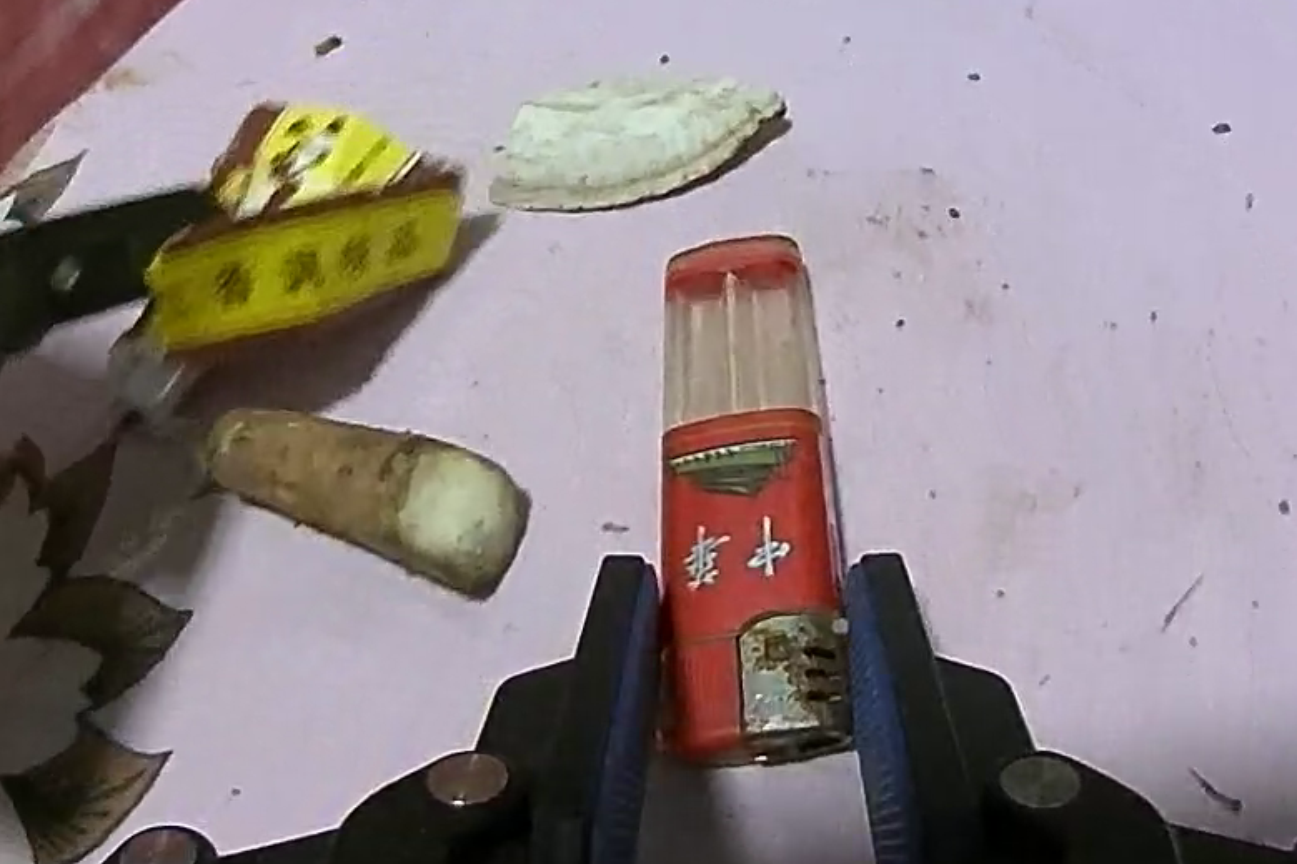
Q1. To put a marker next to the brown root stub on the side nearest the crust, should it go on the right or left of the brown root stub in the photo? Answer in JSON.
A1. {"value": "right"}

Q2. With the camera turned upside down around its lens axis, which side of the red lighter would the brown root stub be on, right or left? Answer in JSON.
A2. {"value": "right"}

Q3. To make the crust as far from the camera as the red lighter, which way would the crust need to move, toward the camera or away from the camera? Answer in JSON.
A3. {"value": "toward the camera"}

Q4. If the camera may only move in a straight line, which of the crust or the red lighter is the longer trip to bump? Answer in JSON.
A4. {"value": "the crust"}

Q5. If this photo were placed immediately to the left of another photo, would the wrapper be closer to the join than to this photo's outer edge? Answer in JSON.
A5. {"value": "no"}

Q6. Is the wrapper lost if only the left half of the frame is kept? Answer in JSON.
A6. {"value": "no"}

